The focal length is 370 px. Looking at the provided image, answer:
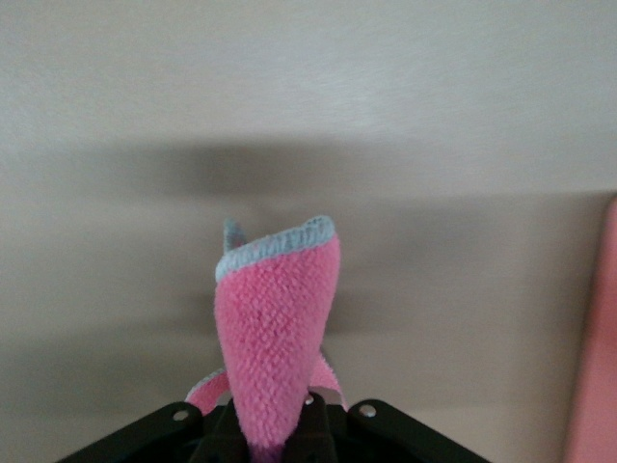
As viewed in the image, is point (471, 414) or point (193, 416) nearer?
point (193, 416)

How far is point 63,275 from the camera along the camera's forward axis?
0.709 ft

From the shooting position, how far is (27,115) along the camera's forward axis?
0.635 feet

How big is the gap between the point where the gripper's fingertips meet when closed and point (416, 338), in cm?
9.9

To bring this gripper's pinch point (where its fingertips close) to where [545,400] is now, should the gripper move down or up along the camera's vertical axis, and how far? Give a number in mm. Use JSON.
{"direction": "down", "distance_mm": 49}

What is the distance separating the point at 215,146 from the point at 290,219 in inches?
2.21

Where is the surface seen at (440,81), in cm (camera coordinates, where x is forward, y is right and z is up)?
(19.0, 6.6, 7.8)

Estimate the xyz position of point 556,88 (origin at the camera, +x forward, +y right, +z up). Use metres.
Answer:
(0.191, 0.127, 0.075)

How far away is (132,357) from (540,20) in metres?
0.29

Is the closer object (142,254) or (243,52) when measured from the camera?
(243,52)

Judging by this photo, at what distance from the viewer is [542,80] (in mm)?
190

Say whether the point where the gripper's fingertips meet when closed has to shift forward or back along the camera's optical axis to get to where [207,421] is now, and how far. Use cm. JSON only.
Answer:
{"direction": "back", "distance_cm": 5.0}

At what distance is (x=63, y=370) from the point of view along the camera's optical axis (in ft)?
0.76

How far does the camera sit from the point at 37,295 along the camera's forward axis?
219 millimetres

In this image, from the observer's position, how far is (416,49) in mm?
186

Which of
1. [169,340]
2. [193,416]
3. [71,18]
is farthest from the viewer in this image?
[169,340]

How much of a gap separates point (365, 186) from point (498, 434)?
0.19 meters

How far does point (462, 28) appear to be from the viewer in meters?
0.18

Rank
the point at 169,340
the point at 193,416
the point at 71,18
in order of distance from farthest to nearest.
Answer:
the point at 169,340, the point at 71,18, the point at 193,416

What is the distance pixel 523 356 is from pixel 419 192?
0.414ft

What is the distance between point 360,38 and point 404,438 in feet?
0.57

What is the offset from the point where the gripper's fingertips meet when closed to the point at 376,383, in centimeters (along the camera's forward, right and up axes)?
(7.2, 5.2, -3.6)

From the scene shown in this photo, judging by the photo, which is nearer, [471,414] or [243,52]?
[243,52]

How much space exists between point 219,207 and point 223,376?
8.9cm

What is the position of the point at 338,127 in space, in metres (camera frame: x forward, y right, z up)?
(0.196, 0.015, 0.055)

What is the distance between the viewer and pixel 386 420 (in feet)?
0.34

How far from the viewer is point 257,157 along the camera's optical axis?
20.0 centimetres
